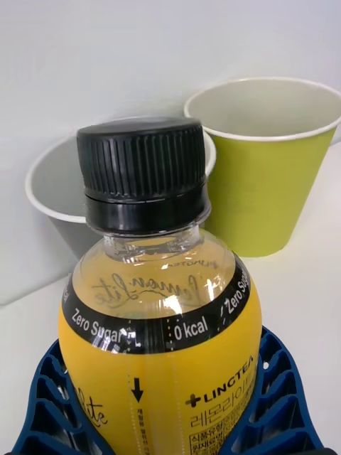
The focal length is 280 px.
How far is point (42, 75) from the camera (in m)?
0.314
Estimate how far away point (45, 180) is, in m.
0.325
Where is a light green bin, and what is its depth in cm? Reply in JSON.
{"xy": [270, 185], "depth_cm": 34.9}
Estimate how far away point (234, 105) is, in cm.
44.5
